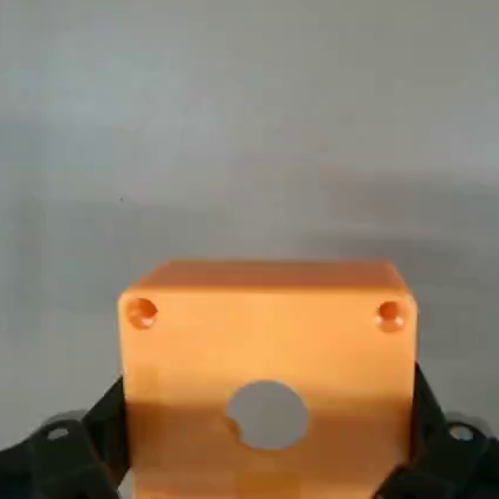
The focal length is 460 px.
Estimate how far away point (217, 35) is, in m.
0.28
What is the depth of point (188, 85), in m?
0.29
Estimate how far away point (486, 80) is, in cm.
28.8
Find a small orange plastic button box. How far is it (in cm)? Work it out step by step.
Location: (213, 328)
Edges: (124, 379), (413, 379)
Apparent size = 413 - 124 = 289 px
Physical size ≈ 7.4 cm
Depth = focal length · physical size / apparent size = 460 · 7.4 / 289 = 11.8 cm
